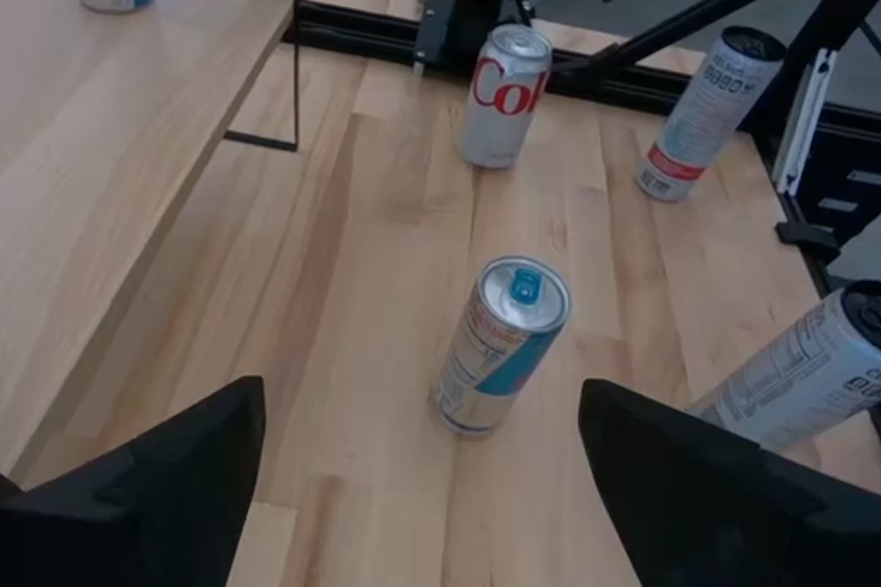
**Question:** How do I reposition the tool tip sideways and up or down so it's aimed at the Coke can located at (514, 59)? Tell me briefly.
**Answer:** Roughly 9.8 centimeters to the right and 9.9 centimeters up.

**Question:** Along the approach axis only, how far from the fingertips to the Coke can located at (514, 59)? Answer in a sentence.
**Answer:** That'd be 42.4 centimeters.

